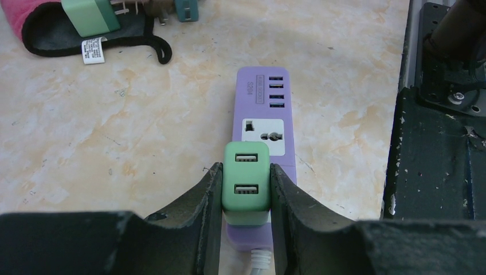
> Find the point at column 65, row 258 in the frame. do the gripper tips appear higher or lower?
Higher
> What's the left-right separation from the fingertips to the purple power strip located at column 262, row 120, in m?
Right: 0.012 m
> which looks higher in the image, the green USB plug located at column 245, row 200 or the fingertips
The fingertips
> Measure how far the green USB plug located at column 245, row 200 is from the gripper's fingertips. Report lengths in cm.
Around 2.8 cm
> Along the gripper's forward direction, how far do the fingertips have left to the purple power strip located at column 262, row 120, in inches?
Around 2.4 in
